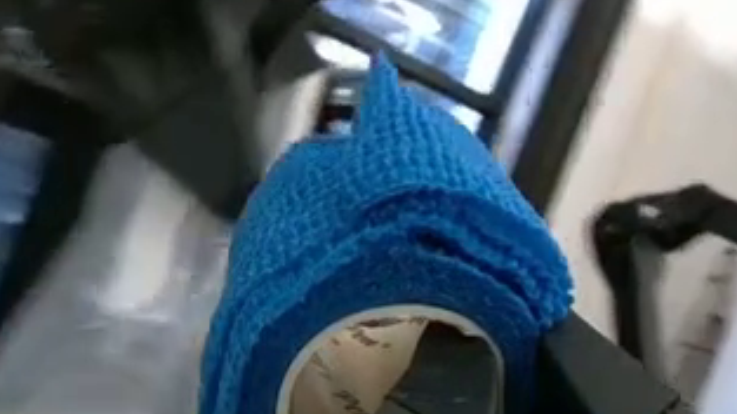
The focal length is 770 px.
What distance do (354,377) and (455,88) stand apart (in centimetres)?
356.2

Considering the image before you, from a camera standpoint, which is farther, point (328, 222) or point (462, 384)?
point (328, 222)

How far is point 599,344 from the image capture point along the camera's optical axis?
0.084m

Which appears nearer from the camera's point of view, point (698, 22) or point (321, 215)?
point (321, 215)

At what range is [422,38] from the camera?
3544 millimetres

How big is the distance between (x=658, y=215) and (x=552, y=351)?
67.5 cm

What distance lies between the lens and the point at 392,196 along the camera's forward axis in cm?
9.7

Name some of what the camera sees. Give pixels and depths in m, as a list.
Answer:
- hollow cardboard core (349, 401): 0.099 m

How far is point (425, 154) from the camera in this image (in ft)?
0.343

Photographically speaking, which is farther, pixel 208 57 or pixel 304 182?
pixel 208 57

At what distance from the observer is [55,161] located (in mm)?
811

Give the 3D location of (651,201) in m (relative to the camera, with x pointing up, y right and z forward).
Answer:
(0.006, 0.275, 0.722)

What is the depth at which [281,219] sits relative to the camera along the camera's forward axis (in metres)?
0.110

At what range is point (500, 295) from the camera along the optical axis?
0.094m

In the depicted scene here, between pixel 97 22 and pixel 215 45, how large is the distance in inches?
1.34

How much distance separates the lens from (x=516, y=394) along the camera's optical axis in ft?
0.291

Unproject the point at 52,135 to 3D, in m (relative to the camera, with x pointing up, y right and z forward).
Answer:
(0.074, -0.322, 0.806)

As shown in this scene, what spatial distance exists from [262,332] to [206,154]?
0.096 meters
